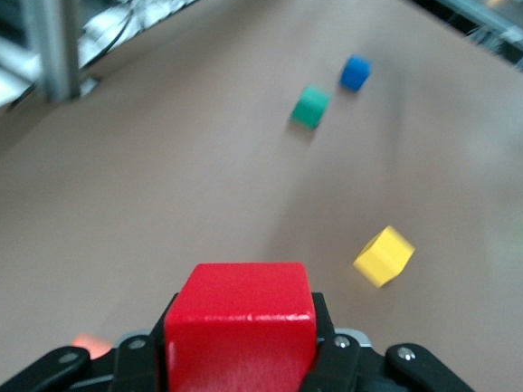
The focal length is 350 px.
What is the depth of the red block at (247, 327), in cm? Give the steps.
Real size ≈ 4.8 cm
Endpoints: (165, 327), (315, 327)
Size in pixels = 315 - 165 = 150 px
Depth = focal length * real size / size in pixels = 350 * 4.8 / 150 = 11.2 cm
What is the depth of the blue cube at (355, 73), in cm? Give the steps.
Real size ≈ 6.9 cm
Endpoints: (348, 88), (363, 58)
Size in pixels = sqrt((363 - 348)^2 + (88 - 58)^2) = 34 px
Depth = focal length * real size / size in pixels = 350 * 6.9 / 34 = 71.0 cm
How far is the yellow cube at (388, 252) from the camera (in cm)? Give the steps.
Real size ≈ 7.3 cm
Endpoints: (366, 276), (402, 238)
Size in pixels = sqrt((402 - 366)^2 + (276 - 238)^2) = 52 px
Depth = focal length * real size / size in pixels = 350 * 7.3 / 52 = 49.1 cm
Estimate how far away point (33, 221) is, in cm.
37.1
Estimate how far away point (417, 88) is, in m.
0.926
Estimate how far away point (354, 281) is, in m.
0.473
